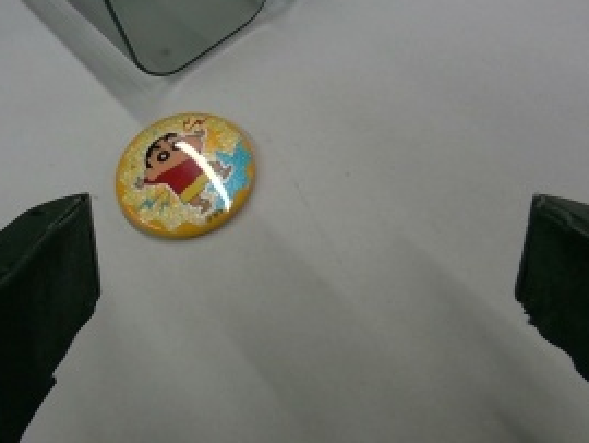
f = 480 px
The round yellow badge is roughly 4 cm across.
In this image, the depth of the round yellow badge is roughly 14 cm.
